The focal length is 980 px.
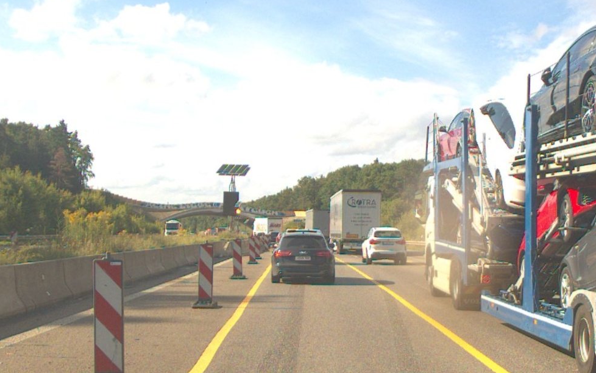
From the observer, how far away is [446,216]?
2150 cm

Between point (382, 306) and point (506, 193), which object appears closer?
point (506, 193)

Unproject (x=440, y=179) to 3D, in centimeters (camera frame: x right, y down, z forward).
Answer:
(315, -15, 2162)

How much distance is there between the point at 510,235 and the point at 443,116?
492cm

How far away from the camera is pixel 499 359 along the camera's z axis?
1187 centimetres

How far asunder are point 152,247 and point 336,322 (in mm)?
19451

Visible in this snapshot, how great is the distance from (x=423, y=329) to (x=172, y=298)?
26.5 feet

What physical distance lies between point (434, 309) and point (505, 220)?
3101 mm

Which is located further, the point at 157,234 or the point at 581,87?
the point at 157,234

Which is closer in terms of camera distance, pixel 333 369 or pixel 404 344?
pixel 333 369

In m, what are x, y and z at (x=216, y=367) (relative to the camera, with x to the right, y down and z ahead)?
(-0.92, 1.93, 11.04)

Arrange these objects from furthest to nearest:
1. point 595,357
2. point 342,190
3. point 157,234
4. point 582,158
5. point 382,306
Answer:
point 342,190
point 157,234
point 382,306
point 582,158
point 595,357

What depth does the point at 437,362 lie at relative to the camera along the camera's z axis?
11.6 meters

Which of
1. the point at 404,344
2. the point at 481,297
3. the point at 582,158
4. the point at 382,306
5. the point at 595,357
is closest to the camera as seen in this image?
the point at 595,357

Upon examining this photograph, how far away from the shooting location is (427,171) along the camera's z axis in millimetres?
23670

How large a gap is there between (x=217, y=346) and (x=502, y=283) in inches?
273

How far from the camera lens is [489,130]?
59.4 feet

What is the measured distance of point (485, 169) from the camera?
55.7 feet

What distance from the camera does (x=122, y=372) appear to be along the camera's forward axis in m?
9.40

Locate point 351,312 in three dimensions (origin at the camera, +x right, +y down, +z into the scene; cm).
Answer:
(101, 226, 1835)

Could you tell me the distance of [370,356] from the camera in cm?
1195

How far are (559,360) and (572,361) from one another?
0.17 metres

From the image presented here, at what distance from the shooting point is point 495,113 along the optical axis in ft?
59.6
